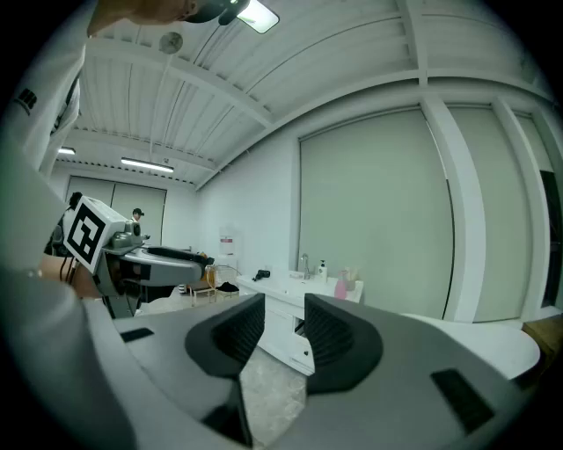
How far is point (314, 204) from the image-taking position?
1511 mm

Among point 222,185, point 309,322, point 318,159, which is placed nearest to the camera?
point 309,322

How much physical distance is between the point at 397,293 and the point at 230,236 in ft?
7.512

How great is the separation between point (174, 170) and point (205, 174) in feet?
2.999

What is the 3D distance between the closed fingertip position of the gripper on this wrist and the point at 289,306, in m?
0.888

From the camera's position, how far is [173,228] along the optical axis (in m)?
3.565

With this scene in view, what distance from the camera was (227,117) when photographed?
1595 millimetres

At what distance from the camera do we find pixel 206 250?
10.716ft

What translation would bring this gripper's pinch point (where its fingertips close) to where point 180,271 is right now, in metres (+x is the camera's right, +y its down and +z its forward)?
(-0.122, 0.004, 0.033)

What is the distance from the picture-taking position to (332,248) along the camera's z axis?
1.331 m

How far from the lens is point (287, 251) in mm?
1499

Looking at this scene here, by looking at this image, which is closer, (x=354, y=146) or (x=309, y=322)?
(x=309, y=322)

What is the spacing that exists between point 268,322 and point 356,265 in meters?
0.948

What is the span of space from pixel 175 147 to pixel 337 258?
349.8 cm

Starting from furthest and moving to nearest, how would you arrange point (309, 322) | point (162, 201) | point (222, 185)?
point (162, 201), point (222, 185), point (309, 322)

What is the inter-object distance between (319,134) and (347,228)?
1291mm

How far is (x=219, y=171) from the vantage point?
10.128 feet

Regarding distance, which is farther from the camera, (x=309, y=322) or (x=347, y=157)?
(x=347, y=157)

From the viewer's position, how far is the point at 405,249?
90.4 centimetres

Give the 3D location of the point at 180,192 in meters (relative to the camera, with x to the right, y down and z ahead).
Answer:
(-3.397, -1.119, 3.734)

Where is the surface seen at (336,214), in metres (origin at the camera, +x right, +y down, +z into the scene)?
(0.567, -0.130, 1.336)

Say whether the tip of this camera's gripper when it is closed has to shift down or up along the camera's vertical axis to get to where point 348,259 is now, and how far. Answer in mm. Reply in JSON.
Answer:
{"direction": "down", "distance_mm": 277}

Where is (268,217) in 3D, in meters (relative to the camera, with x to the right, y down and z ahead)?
(-0.183, -0.117, 1.745)

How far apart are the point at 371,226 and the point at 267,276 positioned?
1.141 metres

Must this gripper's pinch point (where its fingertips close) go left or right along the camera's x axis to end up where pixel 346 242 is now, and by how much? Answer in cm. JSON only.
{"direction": "right", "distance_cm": 64.1}

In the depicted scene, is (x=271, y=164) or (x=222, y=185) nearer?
(x=271, y=164)

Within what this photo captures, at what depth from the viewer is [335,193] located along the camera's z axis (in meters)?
1.357
